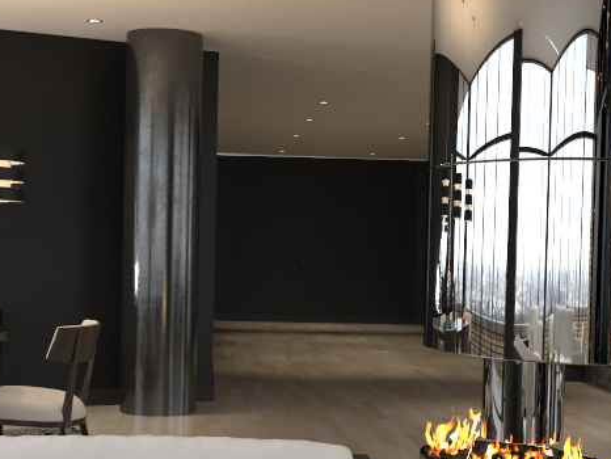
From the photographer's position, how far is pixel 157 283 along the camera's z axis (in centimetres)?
814

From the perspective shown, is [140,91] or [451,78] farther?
[140,91]

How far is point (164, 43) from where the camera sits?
8166 millimetres

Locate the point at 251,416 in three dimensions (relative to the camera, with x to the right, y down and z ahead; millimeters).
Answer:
(-391, 1344, 8257)

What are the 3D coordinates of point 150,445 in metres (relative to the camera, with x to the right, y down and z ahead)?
(-0.32, 0.45, 2.39)

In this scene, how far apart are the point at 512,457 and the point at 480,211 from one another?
766 mm

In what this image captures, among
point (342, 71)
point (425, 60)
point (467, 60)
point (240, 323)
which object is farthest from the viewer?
point (240, 323)

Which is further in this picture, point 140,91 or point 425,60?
point 425,60

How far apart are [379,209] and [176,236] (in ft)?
37.2

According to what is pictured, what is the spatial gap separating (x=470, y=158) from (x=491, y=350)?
23.3 inches

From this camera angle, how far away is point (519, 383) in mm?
3646

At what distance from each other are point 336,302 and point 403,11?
12032 millimetres

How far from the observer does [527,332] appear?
3.40 meters

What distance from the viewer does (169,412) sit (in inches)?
321

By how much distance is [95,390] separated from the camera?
8.59 metres

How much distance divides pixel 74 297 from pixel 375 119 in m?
5.93

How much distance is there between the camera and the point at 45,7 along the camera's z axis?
7.53m

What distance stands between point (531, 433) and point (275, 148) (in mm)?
14370

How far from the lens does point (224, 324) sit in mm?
18144

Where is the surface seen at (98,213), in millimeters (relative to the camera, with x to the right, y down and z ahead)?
(-1546, -121, 8635)

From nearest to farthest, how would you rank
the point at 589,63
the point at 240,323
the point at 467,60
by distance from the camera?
1. the point at 589,63
2. the point at 467,60
3. the point at 240,323

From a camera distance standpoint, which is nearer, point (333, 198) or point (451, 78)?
point (451, 78)

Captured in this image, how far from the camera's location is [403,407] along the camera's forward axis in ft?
29.4
